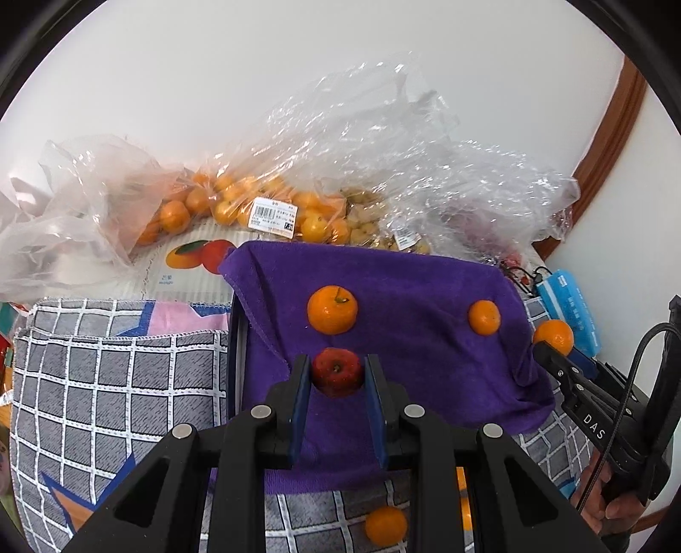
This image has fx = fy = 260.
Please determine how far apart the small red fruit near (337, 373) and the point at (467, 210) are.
Around 10 in.
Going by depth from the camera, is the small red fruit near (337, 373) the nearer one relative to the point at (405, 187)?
Yes.
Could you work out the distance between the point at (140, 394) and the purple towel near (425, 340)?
Best guess: 11 in.
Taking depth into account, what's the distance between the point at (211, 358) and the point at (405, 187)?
Straight line: 11 in.
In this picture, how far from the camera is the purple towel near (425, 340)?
It's 10 in away.
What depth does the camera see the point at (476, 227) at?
Roughly 11 in.
